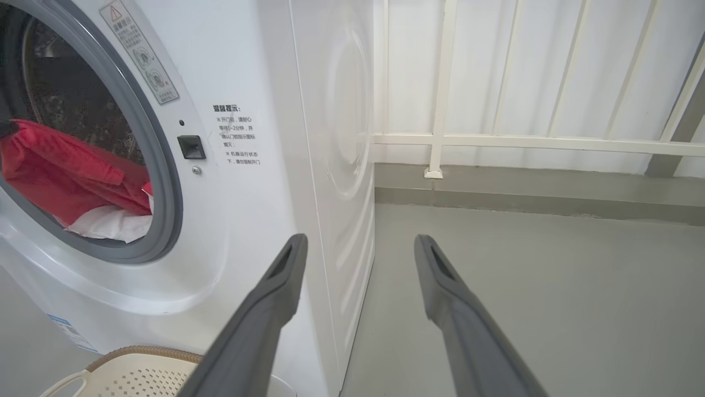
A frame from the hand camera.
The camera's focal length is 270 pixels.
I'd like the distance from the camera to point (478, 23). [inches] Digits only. 33.6
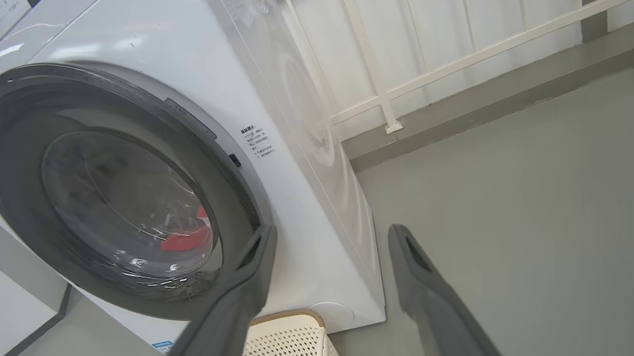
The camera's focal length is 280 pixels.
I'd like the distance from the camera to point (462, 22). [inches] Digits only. 42.1
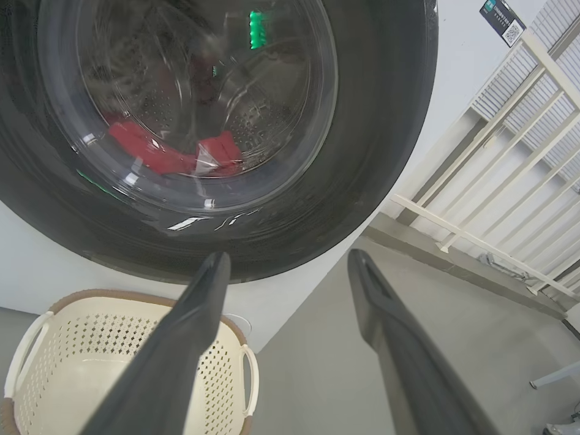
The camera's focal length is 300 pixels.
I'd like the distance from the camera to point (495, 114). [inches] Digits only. 55.2
